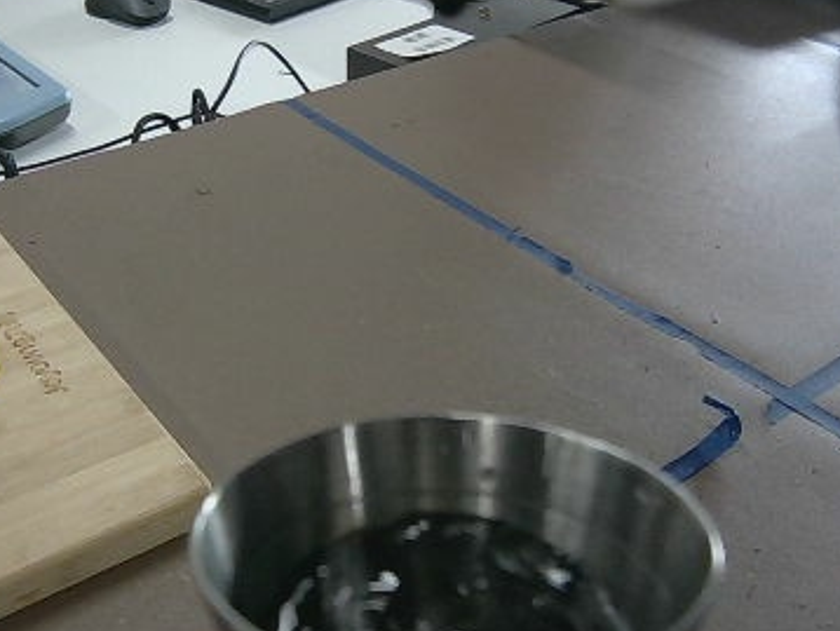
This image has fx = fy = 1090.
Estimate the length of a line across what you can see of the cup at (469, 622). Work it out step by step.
Real span ≈ 4.2 cm
Edges: (219, 622), (698, 622)
Apparent span = 698 - 219 = 479 px
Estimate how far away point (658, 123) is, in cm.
71.5
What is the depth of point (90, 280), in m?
0.554
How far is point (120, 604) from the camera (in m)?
0.379
